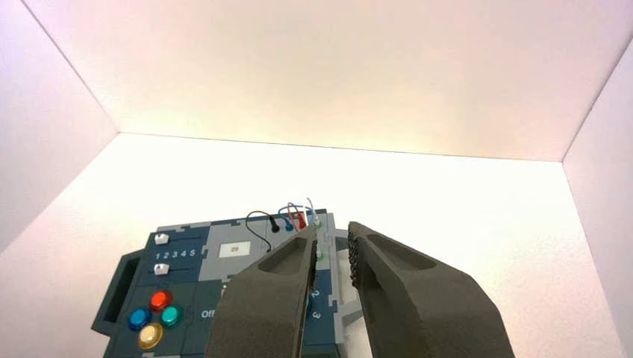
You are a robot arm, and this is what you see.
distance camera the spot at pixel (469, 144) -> 662 mm
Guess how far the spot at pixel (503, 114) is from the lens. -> 597 mm
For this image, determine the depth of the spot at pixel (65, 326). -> 543 mm
